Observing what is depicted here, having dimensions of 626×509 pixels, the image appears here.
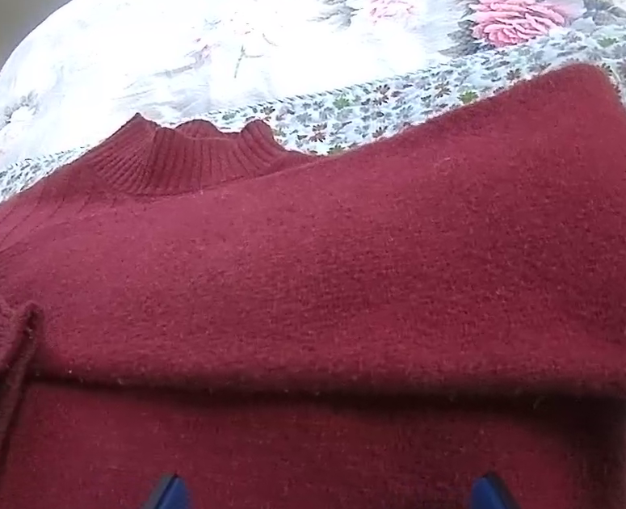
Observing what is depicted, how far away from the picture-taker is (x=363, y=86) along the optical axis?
403 millimetres

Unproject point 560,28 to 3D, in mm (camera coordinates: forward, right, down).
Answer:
(481, 274, -276)

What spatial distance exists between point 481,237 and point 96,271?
17.3 cm

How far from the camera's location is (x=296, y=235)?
194mm

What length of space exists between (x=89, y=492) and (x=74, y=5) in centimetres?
138.8

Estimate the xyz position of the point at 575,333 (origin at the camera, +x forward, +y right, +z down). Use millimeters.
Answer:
(124, 74, 19)

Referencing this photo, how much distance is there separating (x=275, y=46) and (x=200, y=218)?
0.505 metres

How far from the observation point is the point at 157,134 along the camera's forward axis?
0.351m

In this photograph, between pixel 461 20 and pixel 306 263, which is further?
pixel 461 20

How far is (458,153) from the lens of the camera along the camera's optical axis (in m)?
0.199

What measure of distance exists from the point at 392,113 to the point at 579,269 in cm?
24.5

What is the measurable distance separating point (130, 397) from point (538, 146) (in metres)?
0.184

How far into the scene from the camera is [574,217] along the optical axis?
14.7cm

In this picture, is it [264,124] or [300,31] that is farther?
[300,31]

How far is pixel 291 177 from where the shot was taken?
0.245m

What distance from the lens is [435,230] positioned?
16.8cm

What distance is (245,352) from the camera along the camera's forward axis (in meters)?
0.160

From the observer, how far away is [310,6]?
0.706m

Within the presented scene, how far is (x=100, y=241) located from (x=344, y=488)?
188 millimetres

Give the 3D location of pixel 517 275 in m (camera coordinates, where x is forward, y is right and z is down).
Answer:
(0.144, 0.063, 0.005)

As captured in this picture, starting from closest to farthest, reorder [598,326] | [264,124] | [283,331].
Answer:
[598,326], [283,331], [264,124]

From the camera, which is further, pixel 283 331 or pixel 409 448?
pixel 283 331

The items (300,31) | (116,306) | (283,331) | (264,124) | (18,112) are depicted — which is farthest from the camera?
(18,112)
